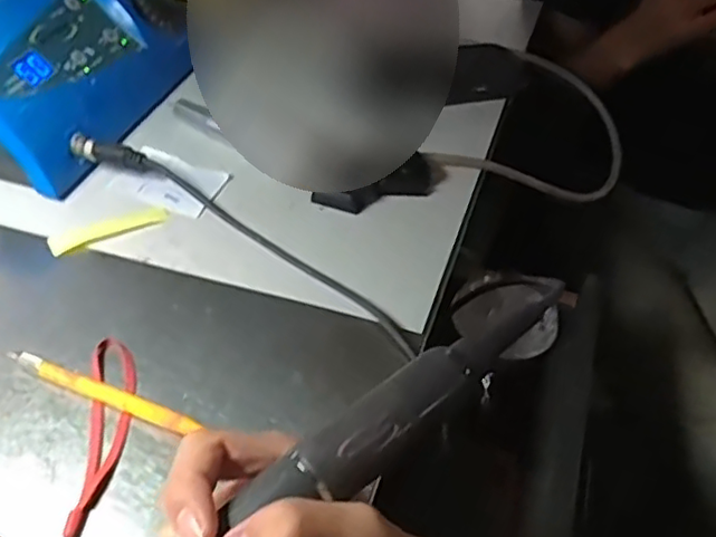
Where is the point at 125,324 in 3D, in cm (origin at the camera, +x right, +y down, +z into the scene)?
(-13.2, 3.3, 38.8)

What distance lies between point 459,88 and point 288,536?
1.623ft

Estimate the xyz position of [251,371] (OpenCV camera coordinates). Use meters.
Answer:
(-0.057, 0.056, 0.364)

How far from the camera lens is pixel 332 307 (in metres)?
0.406

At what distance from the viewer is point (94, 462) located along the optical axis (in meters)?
0.320

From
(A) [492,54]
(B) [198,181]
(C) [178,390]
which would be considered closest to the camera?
(C) [178,390]

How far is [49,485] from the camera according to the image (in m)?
0.313

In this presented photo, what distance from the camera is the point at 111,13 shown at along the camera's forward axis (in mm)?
538

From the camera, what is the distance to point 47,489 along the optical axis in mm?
311

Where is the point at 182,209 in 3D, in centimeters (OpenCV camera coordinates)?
(-11.9, -3.9, 46.7)

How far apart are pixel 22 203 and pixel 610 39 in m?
0.612

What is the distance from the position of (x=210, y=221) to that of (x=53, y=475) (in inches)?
7.76

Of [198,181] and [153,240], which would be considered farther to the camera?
[198,181]

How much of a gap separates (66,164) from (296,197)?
15.6 cm

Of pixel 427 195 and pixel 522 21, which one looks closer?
pixel 427 195

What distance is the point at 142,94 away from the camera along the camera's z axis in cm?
53.5

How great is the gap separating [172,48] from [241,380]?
1.097ft

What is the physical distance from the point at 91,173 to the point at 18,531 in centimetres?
26.5

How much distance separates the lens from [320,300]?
16.11 inches

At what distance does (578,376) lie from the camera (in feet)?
1.730

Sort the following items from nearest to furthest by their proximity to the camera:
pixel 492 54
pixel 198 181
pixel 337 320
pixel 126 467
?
pixel 126 467 < pixel 337 320 < pixel 198 181 < pixel 492 54

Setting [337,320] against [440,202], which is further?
[440,202]

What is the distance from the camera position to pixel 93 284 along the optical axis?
0.412 m
